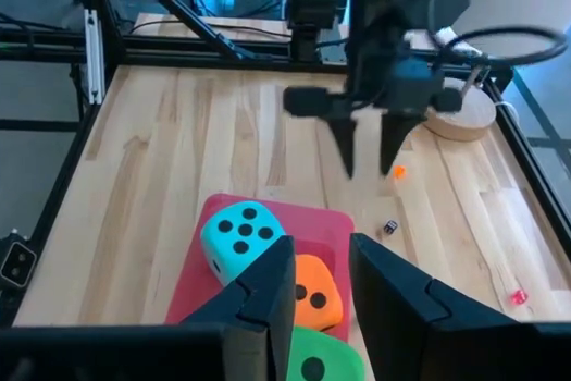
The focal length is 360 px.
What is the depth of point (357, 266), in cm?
9.5
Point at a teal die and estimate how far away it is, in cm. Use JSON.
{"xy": [243, 229], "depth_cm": 39.9}
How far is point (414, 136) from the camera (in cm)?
62.9
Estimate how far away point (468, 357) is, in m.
0.047
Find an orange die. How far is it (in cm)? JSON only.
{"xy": [320, 303], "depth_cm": 35.9}
